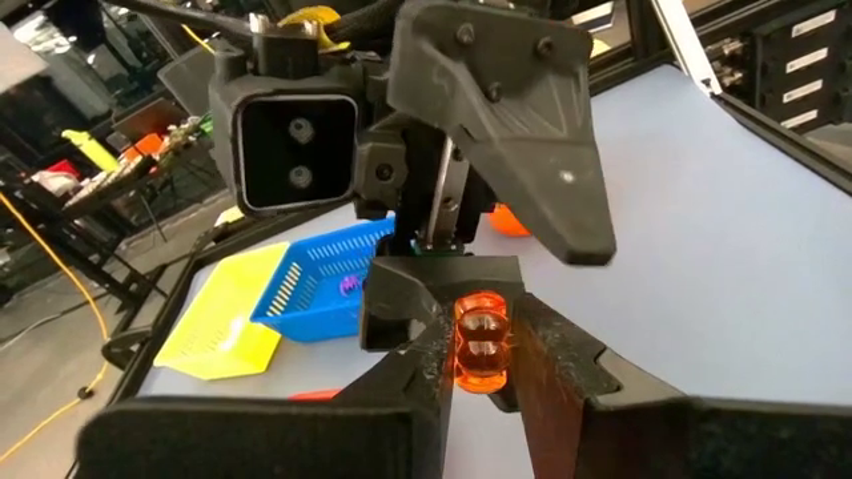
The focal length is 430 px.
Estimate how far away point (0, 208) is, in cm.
180.7
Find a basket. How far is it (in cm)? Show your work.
Location: (324, 266)
Endpoints: (298, 341), (337, 231)
Span in the image = sqrt((337 - 298)**2 + (341 - 231)**2) = 117 px
Real span ~ 12.3 cm
Depth = focal length * real span / span in the image = 430 * 12.3 / 117 = 45.2 cm
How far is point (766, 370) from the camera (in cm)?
25.3
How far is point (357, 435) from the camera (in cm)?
3.6
